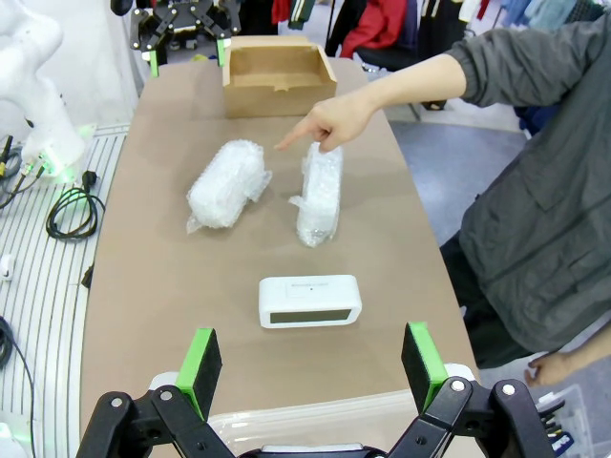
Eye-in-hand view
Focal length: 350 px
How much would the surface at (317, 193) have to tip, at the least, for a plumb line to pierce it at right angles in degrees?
About 5 deg.
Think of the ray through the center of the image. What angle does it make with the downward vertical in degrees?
About 35 deg.
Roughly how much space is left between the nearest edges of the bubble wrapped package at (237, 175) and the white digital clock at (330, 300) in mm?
About 129 mm.
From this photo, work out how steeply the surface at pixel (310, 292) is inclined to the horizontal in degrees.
About 1 deg.
